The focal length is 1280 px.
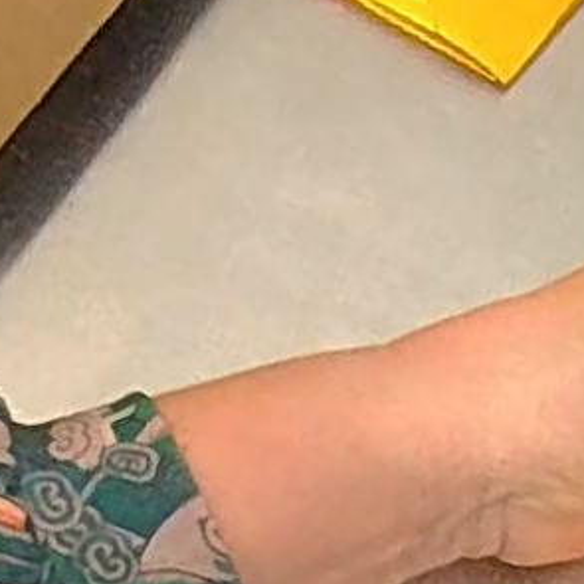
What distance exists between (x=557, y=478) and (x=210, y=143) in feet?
0.534

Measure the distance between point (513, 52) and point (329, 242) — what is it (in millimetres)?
84

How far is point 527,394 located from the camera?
0.249 meters

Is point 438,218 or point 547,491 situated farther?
point 438,218

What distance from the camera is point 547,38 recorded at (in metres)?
0.387

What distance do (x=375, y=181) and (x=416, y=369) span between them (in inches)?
4.49

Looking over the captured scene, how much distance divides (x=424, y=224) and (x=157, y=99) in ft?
0.312

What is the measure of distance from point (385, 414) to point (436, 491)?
0.065 ft

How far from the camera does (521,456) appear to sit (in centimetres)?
25.0

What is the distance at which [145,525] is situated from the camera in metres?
0.245

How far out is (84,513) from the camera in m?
0.243

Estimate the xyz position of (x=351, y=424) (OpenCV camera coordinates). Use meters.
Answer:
(0.012, 0.026, 0.251)

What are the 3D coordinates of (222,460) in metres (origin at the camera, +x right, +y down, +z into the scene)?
(-0.013, 0.033, 0.247)

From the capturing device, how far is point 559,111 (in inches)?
14.74

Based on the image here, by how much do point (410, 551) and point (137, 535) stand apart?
0.058m

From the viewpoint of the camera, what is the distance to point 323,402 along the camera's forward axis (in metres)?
0.253

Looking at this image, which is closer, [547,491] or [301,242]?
[547,491]

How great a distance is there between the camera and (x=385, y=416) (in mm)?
252

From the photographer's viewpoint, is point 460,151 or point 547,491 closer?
point 547,491

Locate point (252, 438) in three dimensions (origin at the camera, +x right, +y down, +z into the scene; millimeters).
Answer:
(-8, 29, 249)

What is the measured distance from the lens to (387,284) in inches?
13.66
